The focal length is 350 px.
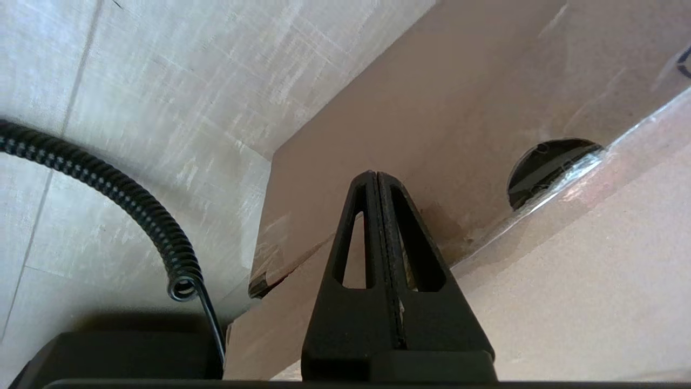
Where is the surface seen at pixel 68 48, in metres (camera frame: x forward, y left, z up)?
(0.216, 0.171, 0.093)

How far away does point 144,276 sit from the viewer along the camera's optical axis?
39.9cm

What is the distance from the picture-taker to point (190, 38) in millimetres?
215

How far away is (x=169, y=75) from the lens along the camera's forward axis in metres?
0.232

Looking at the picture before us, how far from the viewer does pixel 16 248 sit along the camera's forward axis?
13.83 inches

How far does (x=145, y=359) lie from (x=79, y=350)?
0.233ft

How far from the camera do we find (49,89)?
234 millimetres

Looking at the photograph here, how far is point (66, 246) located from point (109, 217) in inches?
2.97

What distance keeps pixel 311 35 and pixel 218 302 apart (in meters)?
0.336

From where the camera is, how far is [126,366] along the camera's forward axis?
36.7cm

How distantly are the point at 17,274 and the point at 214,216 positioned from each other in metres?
0.242

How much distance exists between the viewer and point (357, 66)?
237 mm

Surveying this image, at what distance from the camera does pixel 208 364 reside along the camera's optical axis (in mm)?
393

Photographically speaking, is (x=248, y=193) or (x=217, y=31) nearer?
(x=217, y=31)

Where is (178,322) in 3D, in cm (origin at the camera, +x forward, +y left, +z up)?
(44.8, 21.3, -15.7)

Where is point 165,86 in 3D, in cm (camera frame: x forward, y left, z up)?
(23.7, 12.2, 7.6)

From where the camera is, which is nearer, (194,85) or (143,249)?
(194,85)

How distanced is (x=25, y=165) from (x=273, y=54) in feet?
0.740

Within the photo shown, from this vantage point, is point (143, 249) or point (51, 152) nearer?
point (51, 152)

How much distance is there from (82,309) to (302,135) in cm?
38.0

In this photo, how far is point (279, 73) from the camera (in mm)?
234
